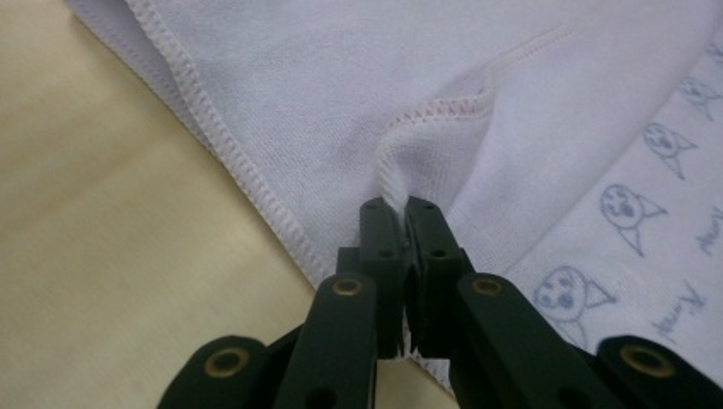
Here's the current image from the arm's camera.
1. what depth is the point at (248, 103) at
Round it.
14 centimeters
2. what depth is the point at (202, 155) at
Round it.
15 centimeters
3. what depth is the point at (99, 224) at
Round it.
13 centimeters
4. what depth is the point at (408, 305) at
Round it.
9 centimeters
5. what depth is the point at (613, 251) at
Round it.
15 centimeters
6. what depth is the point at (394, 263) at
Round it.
8 centimeters
